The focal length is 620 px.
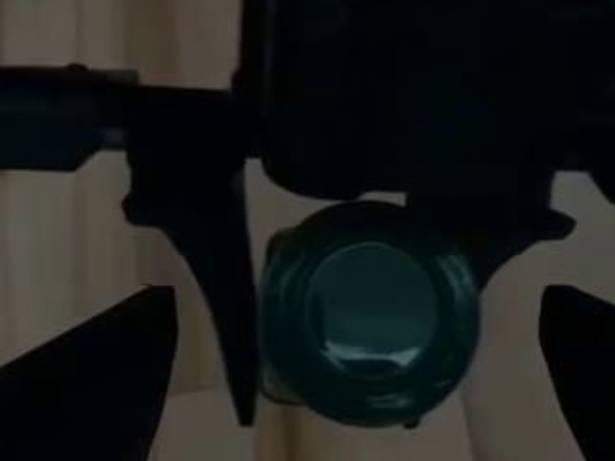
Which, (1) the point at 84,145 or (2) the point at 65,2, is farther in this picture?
(2) the point at 65,2

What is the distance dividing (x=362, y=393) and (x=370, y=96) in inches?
2.48

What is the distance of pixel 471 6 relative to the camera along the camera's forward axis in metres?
0.079

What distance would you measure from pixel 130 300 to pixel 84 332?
15mm

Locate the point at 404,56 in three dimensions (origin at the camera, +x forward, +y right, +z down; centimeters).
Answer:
(8.1, 1.3, -2.3)

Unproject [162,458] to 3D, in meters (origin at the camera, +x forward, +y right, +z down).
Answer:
(0.267, -0.062, 0.097)

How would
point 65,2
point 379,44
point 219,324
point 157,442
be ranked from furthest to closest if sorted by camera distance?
1. point 65,2
2. point 157,442
3. point 219,324
4. point 379,44

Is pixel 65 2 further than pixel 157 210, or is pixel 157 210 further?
pixel 65 2

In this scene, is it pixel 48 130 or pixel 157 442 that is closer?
pixel 48 130

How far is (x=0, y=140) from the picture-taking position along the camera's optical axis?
13.1 cm

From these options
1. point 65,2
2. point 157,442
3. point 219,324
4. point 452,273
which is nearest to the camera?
point 452,273

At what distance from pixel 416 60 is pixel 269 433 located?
0.221 m

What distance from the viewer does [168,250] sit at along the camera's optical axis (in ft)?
0.947

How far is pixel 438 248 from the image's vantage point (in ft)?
0.406

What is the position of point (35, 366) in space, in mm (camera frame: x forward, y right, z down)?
(74, -33, 16)

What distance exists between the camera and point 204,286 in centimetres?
15.6

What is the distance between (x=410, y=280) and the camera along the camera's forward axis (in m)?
0.123

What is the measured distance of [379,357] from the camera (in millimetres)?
122

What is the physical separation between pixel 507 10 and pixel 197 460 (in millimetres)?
239

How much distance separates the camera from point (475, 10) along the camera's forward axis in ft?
0.258

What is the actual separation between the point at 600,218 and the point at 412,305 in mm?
215

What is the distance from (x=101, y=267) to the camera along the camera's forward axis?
11.24 inches

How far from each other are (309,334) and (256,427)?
16.5 centimetres
